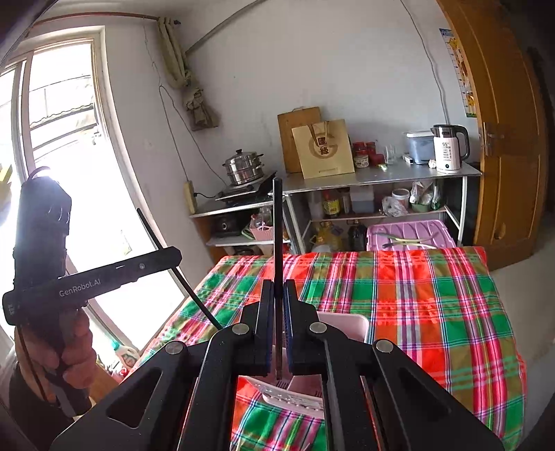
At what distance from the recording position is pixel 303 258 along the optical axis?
0.58 metres

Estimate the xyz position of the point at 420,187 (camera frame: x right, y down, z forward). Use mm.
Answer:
(919, -285, 1105)

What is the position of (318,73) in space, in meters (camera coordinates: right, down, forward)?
(0.291, -1.080, 1.128)

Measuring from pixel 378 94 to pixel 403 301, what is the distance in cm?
132.9

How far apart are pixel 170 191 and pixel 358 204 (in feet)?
4.18

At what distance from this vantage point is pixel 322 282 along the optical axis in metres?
0.48

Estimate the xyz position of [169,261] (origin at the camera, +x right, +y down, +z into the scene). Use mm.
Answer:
(-92, 25, 167)

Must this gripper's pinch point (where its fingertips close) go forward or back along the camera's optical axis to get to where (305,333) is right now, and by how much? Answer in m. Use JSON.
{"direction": "back", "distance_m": 0.051}

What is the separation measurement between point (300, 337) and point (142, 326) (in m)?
1.57

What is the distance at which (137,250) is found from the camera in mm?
1293

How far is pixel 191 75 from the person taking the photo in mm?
1233

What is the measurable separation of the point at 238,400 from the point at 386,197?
54.75 inches

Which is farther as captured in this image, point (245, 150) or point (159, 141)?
point (245, 150)

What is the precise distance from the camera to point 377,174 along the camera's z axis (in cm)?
103.6

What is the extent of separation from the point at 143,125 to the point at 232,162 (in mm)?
683

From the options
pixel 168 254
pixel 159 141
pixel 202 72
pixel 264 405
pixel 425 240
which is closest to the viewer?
pixel 168 254

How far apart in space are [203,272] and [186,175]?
74.9 centimetres

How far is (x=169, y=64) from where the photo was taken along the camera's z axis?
42.42 inches

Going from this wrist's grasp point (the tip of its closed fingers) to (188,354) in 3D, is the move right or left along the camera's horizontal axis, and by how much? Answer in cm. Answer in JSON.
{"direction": "left", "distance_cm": 3.5}

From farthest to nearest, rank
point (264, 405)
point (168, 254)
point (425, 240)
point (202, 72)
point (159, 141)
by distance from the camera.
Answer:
point (202, 72)
point (159, 141)
point (425, 240)
point (264, 405)
point (168, 254)

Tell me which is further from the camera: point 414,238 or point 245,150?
point 245,150

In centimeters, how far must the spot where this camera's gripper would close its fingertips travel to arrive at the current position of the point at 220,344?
6.4

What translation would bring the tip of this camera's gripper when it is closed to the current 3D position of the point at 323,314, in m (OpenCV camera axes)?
(0.055, 0.061, 0.107)

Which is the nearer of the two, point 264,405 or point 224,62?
point 264,405

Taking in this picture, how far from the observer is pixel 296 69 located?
1.16 m

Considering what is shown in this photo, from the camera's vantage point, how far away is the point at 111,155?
39.63 inches

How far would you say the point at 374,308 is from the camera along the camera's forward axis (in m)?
0.37
